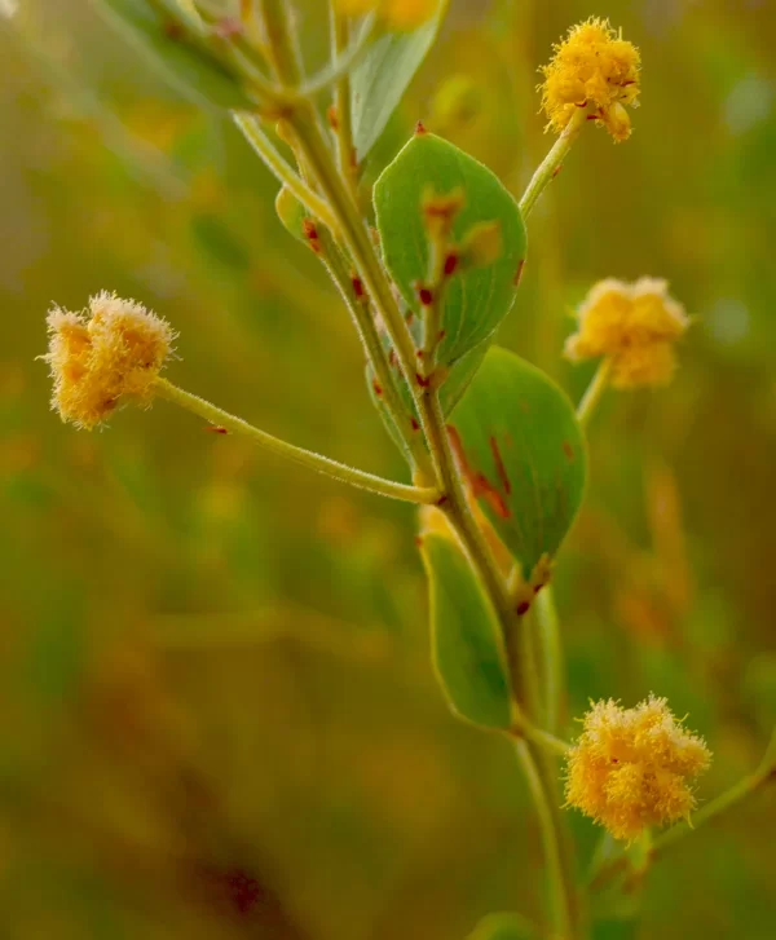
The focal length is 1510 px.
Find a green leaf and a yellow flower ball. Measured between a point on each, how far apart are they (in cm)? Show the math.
Green leaf: at (410, 239), depth ~ 7.2 cm
Yellow flower ball: at (634, 767), depth ~ 7.7 cm
Gap in the image plane ~ 2.9 cm
Depth gap = 7.7 - 7.2 = 0.5 cm
Total distance = sqrt(gap in the image plane**2 + depth gap**2) = sqrt(2.9**2 + 0.5**2) = 2.9 cm
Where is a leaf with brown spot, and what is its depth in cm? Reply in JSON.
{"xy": [520, 455], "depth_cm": 8.7}
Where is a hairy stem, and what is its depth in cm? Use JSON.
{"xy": [294, 449], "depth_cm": 7.4}
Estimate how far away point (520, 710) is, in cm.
8.8
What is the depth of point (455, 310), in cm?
7.4
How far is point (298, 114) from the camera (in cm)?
6.3
